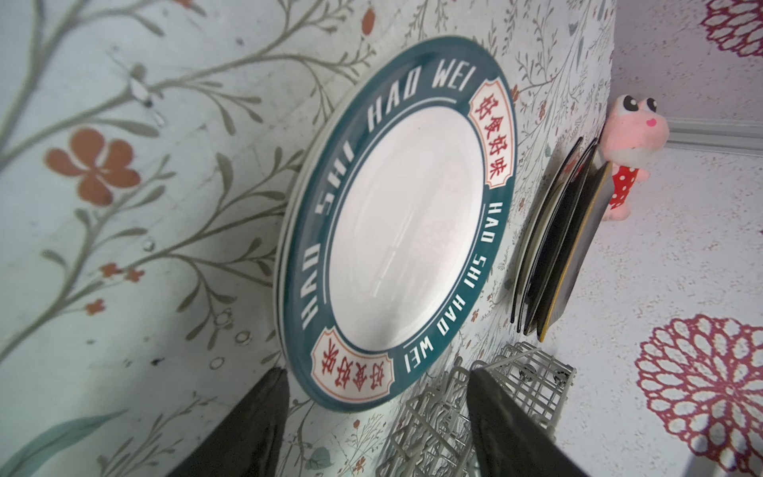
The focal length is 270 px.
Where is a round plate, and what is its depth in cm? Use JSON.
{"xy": [393, 234], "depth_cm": 13.9}
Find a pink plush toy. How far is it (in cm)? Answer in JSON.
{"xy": [634, 136], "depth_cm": 45.1}
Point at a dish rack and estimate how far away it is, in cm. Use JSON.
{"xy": [531, 381], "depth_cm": 53.3}
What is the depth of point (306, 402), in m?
0.15
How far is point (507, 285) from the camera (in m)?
0.35
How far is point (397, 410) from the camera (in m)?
0.23
